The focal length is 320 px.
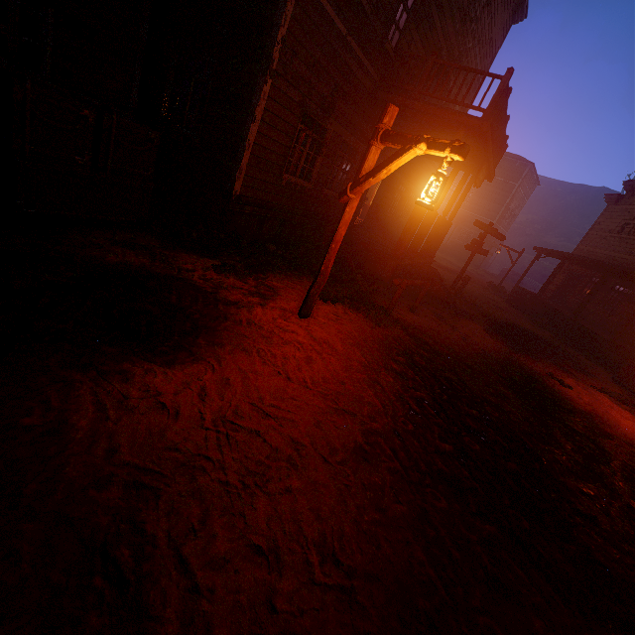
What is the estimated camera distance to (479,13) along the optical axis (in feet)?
37.9

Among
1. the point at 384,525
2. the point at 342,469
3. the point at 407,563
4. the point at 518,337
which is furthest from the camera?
the point at 518,337

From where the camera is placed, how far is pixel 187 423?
2.71 meters

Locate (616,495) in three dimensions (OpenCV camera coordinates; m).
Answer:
(4.23, 2.52, 4.48)

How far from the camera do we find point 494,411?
5332 millimetres

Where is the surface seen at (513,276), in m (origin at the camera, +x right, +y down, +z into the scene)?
(24.44, -5.13, 39.59)

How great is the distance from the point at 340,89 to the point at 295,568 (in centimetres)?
914

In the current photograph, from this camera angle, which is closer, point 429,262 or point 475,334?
point 475,334

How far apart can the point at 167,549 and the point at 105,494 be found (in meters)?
0.53

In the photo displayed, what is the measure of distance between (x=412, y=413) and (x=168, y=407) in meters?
3.02

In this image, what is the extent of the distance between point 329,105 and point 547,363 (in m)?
9.60

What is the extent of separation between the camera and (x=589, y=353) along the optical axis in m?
13.9

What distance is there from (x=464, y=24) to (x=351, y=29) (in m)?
7.13

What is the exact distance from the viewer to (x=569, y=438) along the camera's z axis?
5.57 m

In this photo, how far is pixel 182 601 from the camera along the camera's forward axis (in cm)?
171

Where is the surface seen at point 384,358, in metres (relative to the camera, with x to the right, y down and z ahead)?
(1.15, 0.71, 5.44)

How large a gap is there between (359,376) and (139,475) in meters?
3.00

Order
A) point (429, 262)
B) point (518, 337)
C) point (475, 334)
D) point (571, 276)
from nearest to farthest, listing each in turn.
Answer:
1. point (475, 334)
2. point (518, 337)
3. point (429, 262)
4. point (571, 276)

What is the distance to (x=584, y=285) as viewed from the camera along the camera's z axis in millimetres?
18828

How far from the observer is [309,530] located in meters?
2.30

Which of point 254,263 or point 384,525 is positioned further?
point 254,263

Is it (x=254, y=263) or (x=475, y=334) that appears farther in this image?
(x=475, y=334)

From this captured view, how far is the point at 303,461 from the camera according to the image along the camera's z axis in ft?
9.34
